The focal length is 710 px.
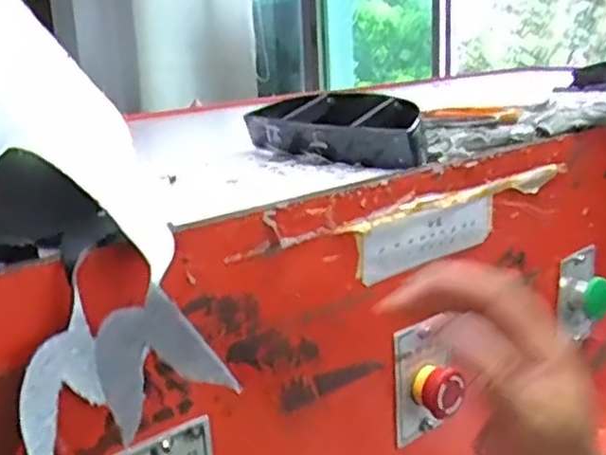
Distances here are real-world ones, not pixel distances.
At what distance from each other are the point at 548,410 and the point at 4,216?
29.2cm

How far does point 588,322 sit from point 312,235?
340mm

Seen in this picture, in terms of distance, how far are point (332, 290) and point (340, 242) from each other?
3.2 cm

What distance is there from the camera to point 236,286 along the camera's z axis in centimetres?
39.7

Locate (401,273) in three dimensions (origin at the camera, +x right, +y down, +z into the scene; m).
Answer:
(0.066, 0.031, 0.484)

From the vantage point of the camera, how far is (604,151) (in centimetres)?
61.8

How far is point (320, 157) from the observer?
0.542 meters

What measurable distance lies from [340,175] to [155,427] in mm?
217

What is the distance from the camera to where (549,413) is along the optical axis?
1.100 feet

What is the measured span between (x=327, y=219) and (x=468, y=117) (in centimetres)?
18.5

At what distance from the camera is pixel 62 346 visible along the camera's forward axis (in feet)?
1.064

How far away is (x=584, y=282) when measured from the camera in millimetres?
642

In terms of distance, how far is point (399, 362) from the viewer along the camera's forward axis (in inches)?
19.97

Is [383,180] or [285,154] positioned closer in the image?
[383,180]

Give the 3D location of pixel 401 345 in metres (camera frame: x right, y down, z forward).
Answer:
(0.069, 0.083, 0.501)

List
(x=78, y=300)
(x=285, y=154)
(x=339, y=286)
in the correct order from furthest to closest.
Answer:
(x=285, y=154), (x=339, y=286), (x=78, y=300)

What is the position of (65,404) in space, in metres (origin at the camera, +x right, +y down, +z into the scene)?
(-0.112, 0.084, 0.337)

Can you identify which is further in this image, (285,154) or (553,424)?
(285,154)

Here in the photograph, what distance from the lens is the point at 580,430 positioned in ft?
1.114

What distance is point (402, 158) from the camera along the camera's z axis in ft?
1.632

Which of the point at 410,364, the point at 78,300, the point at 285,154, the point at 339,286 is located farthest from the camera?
the point at 285,154

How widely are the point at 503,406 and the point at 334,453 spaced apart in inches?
15.73
